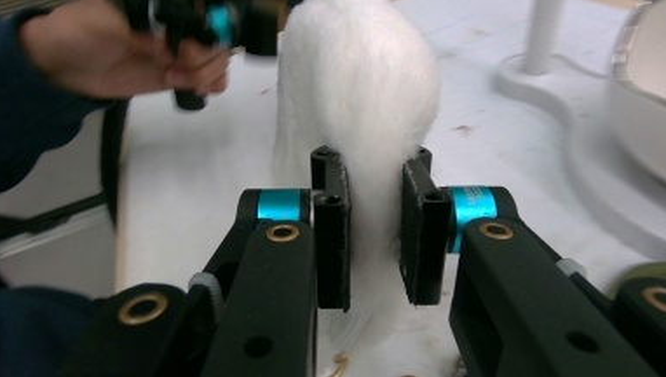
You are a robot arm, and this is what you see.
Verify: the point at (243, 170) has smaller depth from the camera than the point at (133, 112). Yes
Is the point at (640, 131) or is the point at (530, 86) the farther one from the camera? point at (530, 86)
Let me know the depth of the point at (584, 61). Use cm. 32.0
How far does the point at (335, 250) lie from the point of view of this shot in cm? 8.7
